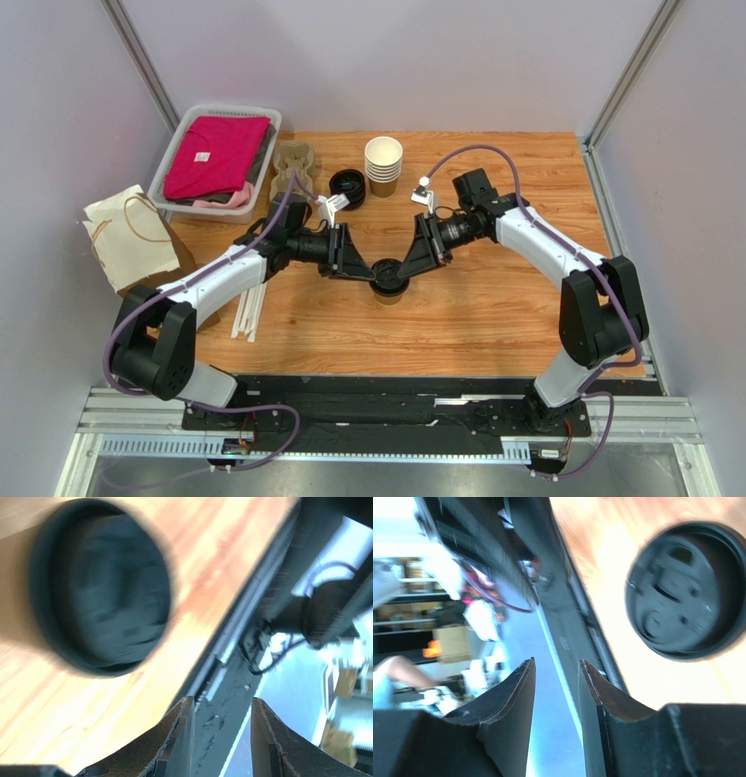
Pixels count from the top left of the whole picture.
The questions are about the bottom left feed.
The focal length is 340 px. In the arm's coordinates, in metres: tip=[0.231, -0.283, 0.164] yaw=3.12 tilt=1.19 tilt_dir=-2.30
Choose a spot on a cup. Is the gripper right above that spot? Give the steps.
Cup: at (90, 586)
Where the gripper would land: (25, 677)
Gap right in the picture ≈ -0.027 m, after correcting for the viewing angle (in raw pixels, the point is right of the landing spot)
Gap up in the picture ≈ 0.051 m
Picture right, in the arm's axes = (cos(yaw), sin(yaw)) = (cos(3.12), sin(3.12)) = (-1.000, 0.022)
Picture up, in the arm's axes = (-sin(yaw), cos(yaw)) = (-0.022, -1.000)
Move = gap right × picture right + gap up × picture up = -0.027 × (-1.000, 0.022) + 0.051 × (-0.022, -1.000) = (0.026, -0.052) m
Target = tip + move = (0.231, -0.283) + (0.026, -0.052) = (0.257, -0.335) m
Length of the move = √(0.026² + (-0.052)²) = 0.058 m
Lined up (within 0.02 m)? 0.058 ≥ 0.02, so no
